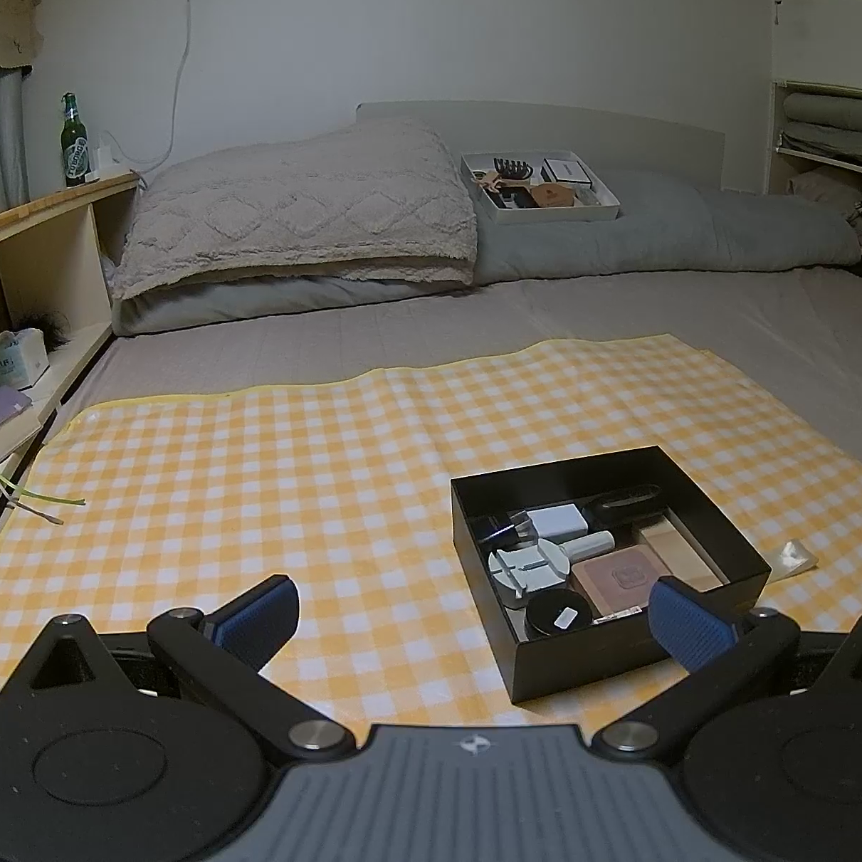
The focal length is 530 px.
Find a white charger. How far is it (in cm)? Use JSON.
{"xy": [557, 521], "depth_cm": 44.5}
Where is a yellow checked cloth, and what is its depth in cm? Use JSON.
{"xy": [262, 450], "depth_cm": 55.9}
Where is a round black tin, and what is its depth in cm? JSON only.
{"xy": [559, 615], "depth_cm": 36.5}
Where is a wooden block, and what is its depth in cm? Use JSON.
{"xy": [678, 553], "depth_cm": 41.3}
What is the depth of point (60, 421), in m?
0.553
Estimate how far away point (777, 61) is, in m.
1.260
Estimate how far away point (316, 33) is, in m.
0.971
